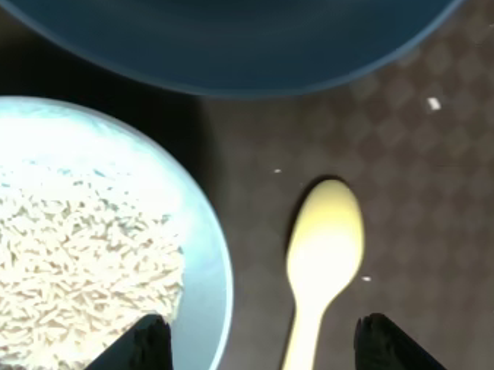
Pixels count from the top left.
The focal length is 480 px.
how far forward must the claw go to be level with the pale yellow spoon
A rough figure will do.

The pale yellow spoon is 4 inches ahead.

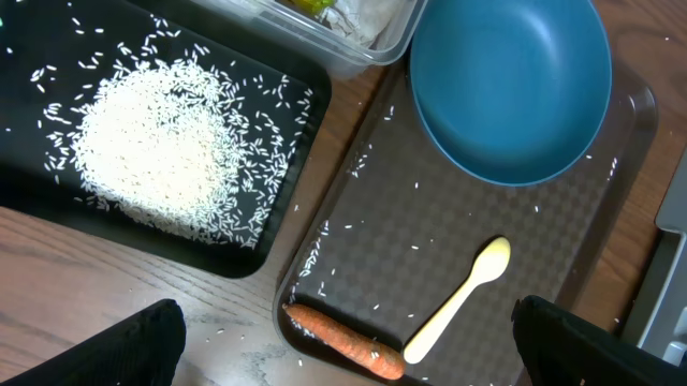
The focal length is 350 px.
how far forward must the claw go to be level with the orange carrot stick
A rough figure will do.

The orange carrot stick is 6 inches ahead.

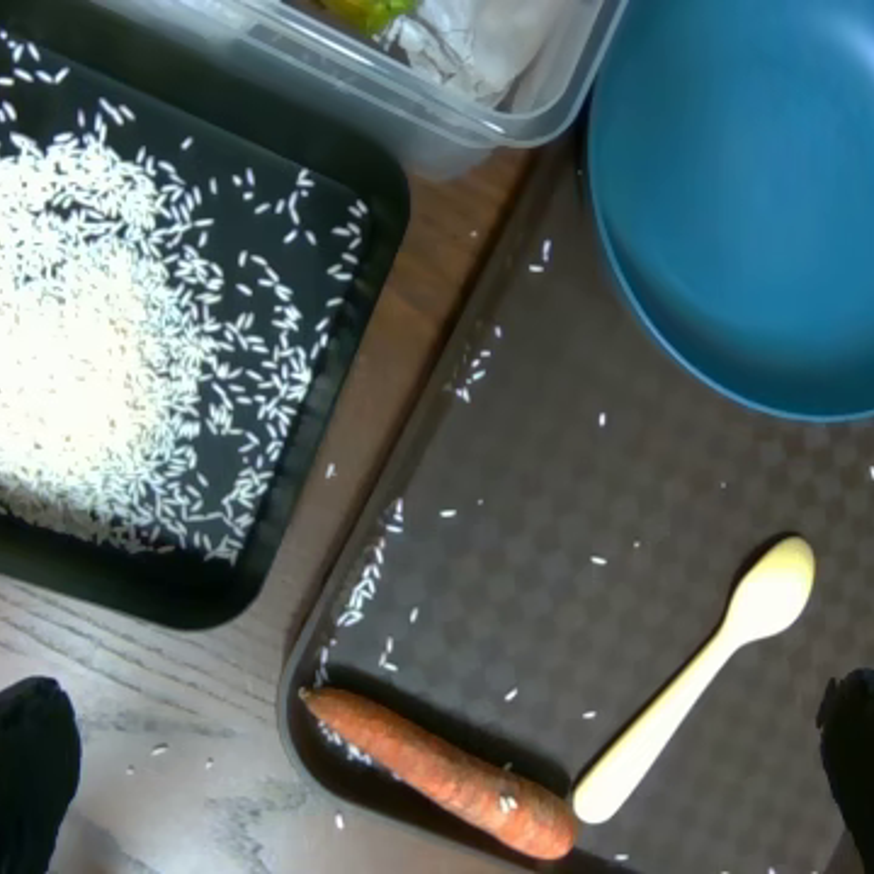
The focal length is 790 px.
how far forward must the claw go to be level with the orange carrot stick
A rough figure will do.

The orange carrot stick is 6 inches ahead.

